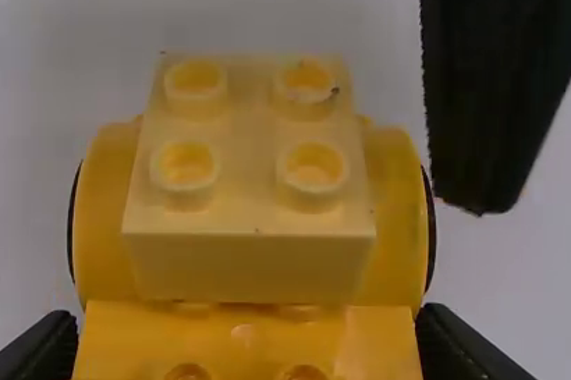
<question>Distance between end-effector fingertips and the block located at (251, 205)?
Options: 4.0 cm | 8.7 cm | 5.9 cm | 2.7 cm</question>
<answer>4.0 cm</answer>
